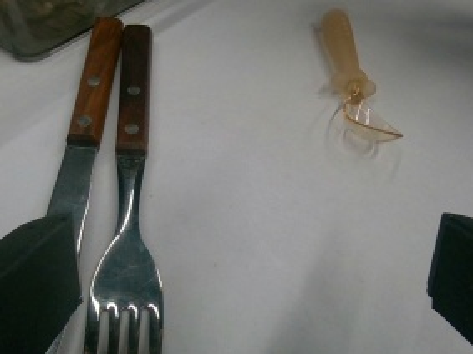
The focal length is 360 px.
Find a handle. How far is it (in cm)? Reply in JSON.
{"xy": [106, 37], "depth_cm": 19.3}
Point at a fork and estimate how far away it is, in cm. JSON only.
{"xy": [126, 286], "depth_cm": 12.3}
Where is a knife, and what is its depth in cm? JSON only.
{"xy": [71, 189], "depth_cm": 14.1}
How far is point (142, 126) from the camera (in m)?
0.161
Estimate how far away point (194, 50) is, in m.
0.218
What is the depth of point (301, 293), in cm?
13.4
